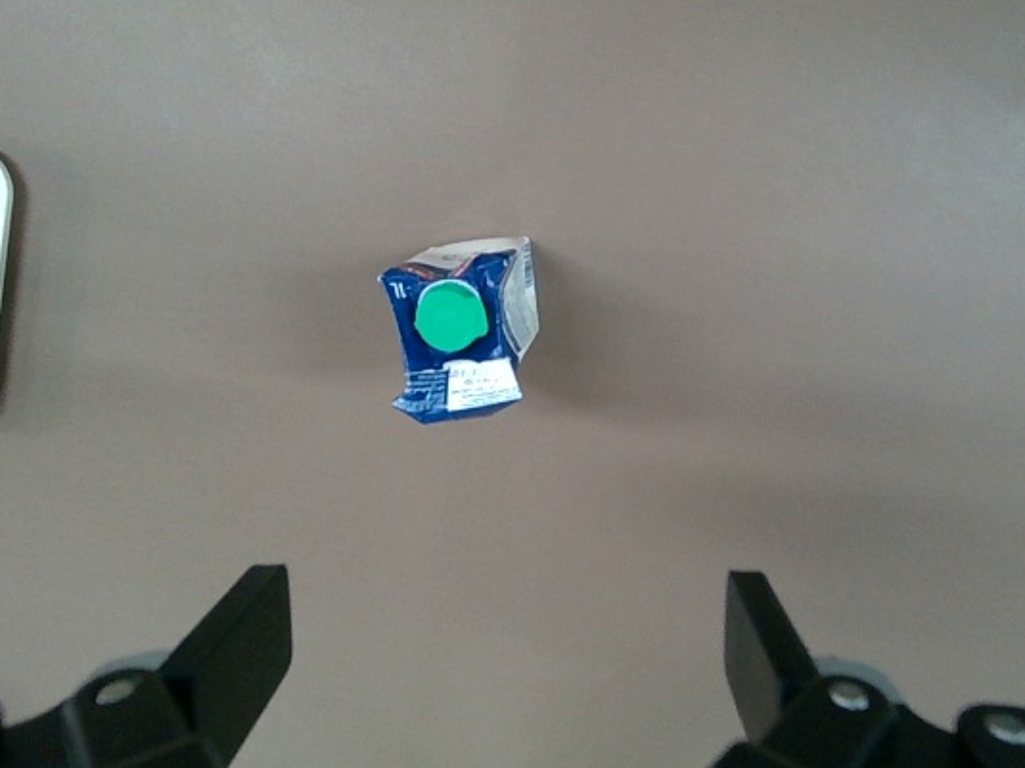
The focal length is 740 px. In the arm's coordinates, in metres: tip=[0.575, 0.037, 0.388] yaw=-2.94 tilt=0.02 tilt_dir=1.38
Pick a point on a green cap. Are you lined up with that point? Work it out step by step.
Green cap: at (451, 315)
Spot straight below the gripper: (549, 328)
Error right in the image ≈ -0.041 m
Error up in the image ≈ 0.037 m
Image right, in the arm's axes = (cos(yaw), sin(yaw)) = (cos(-2.94), sin(-2.94)) = (-0.980, -0.200)
Image up, in the arm's axes = (-sin(yaw), cos(yaw)) = (0.200, -0.980)
Move = error right × image right + error up × image up = -0.041 × (-0.980, -0.200) + 0.037 × (0.200, -0.980) = (0.048, -0.028) m
Target = tip + move = (0.575, 0.037) + (0.048, -0.028) = (0.623, 0.009) m
Distance to move = √(0.048² + (-0.028)²) = 0.056 m
Lined up (within 0.02 m)? 0.056 ≥ 0.02, so no
